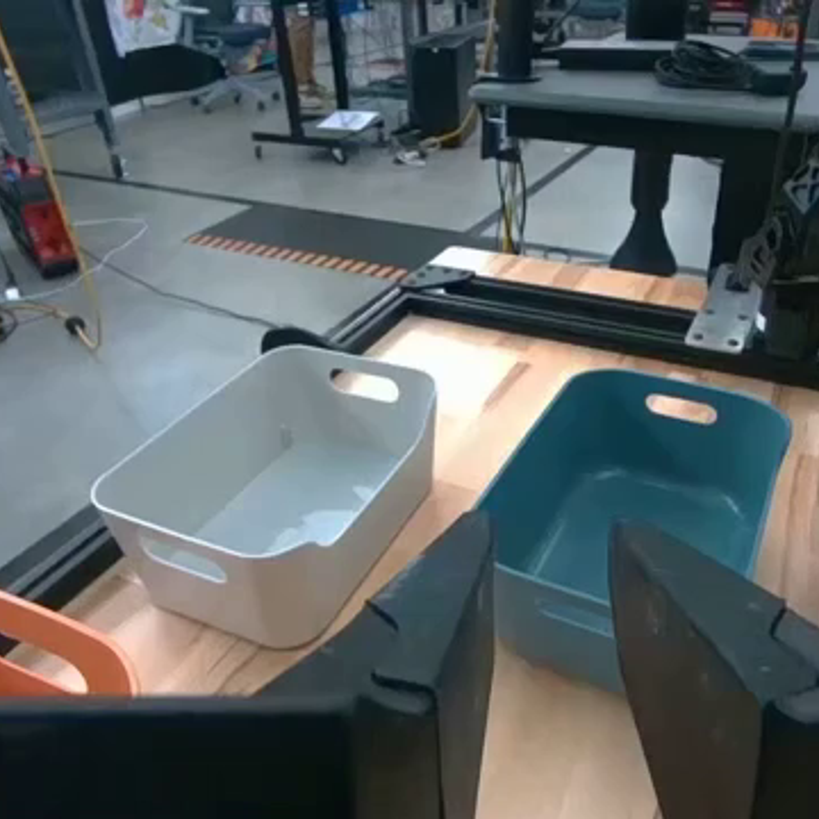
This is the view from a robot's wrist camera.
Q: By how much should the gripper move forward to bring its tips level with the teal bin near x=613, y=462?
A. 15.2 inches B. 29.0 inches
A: A.
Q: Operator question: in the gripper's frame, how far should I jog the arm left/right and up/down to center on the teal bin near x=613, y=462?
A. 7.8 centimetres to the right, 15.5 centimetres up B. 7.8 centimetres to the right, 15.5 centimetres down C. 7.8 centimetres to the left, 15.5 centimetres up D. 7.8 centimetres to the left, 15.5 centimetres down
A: B.
